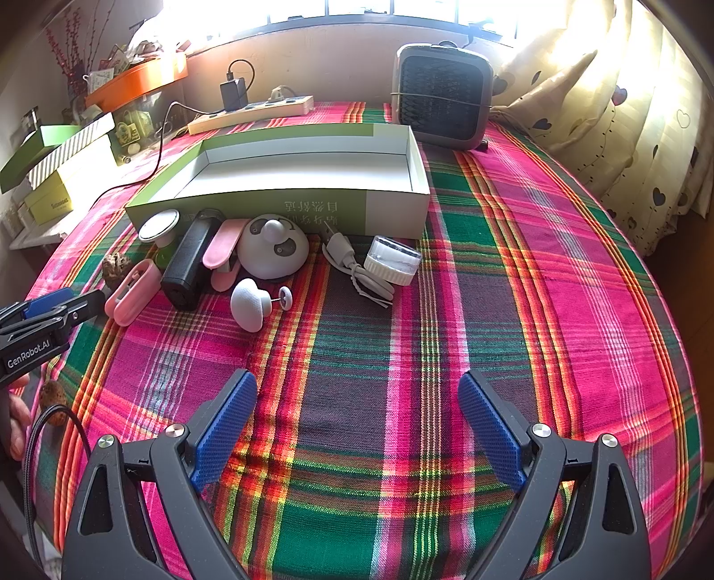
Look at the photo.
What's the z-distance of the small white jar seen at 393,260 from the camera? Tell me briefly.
That's 0.134 meters.
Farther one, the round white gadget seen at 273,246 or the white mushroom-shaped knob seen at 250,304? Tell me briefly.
The more distant is the round white gadget.
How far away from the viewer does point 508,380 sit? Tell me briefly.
It's roughly 0.115 meters from the lens.
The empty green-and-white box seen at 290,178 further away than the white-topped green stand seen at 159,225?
Yes
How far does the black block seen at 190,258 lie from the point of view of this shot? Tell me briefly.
Roughly 0.135 meters.
